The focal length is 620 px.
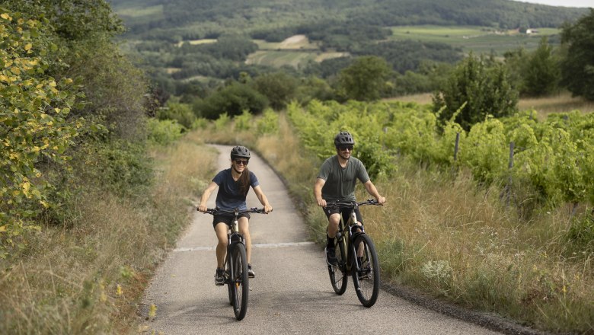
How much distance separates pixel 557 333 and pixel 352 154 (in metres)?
10.2

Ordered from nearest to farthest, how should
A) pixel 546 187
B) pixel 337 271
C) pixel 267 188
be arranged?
pixel 337 271 → pixel 546 187 → pixel 267 188

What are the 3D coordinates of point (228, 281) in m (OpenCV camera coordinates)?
(-0.83, 1.39, 7.61)

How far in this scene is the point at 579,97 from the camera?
1864 inches

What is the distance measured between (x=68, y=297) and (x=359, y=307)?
137 inches

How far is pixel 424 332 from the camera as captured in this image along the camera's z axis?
6.49 m

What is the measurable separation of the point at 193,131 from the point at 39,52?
183ft

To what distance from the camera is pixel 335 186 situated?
807 centimetres

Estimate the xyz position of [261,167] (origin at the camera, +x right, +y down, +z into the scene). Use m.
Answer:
(-1.71, -0.02, 30.11)

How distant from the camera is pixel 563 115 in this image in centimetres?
2277

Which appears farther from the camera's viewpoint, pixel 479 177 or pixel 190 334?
pixel 479 177

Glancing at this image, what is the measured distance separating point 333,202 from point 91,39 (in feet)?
25.9

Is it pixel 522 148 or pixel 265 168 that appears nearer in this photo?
pixel 522 148

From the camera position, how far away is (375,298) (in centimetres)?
729

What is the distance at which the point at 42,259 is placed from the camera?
7.81 meters

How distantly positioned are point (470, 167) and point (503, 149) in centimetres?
110

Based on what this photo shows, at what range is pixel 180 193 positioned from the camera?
709 inches

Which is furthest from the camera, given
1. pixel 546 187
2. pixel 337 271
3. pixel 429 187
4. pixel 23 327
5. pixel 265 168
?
pixel 265 168

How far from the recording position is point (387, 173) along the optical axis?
15.6m

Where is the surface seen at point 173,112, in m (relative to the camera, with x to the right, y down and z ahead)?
(-13.26, -5.92, 66.94)

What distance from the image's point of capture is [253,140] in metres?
45.4

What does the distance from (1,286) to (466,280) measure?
504cm

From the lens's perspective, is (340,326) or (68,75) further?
(68,75)
